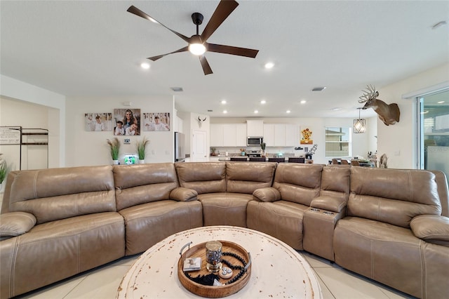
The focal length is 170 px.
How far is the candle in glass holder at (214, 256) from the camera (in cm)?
112.1
